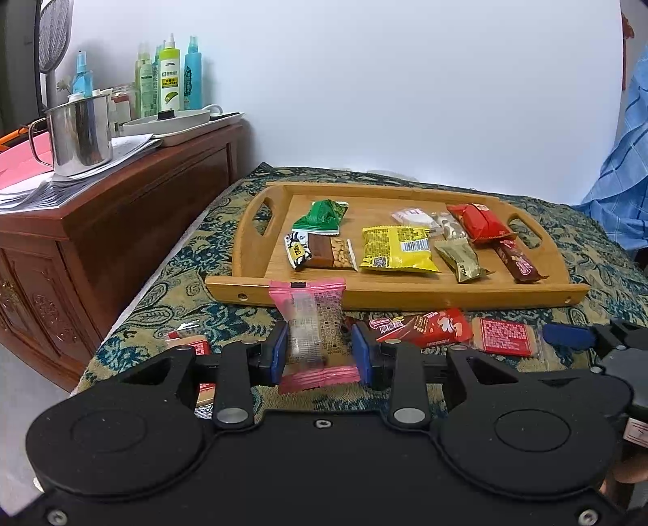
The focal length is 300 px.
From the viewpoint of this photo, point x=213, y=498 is 3.6 centimetres away.
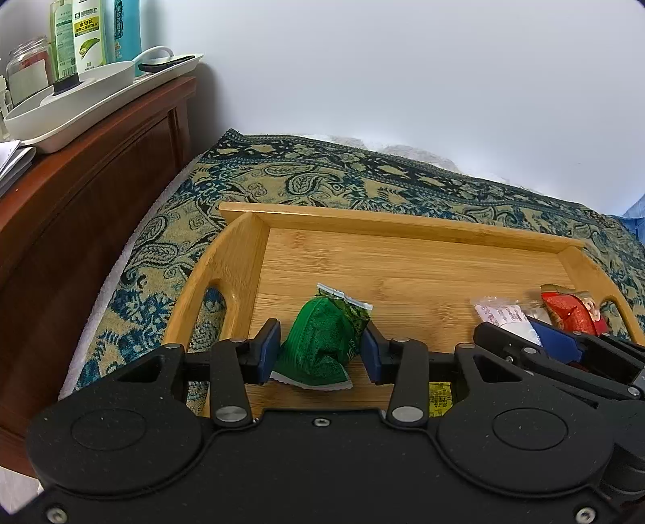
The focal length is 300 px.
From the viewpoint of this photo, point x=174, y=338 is 13.1 centimetres away.
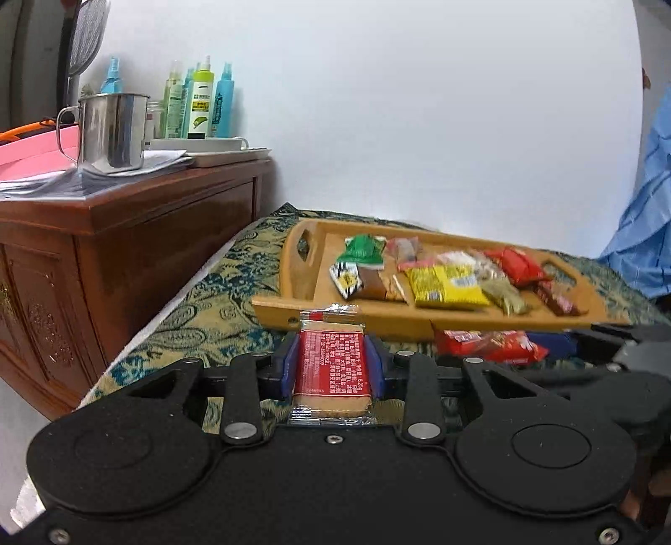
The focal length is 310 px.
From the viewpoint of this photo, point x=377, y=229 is 44.8 centimetres away.
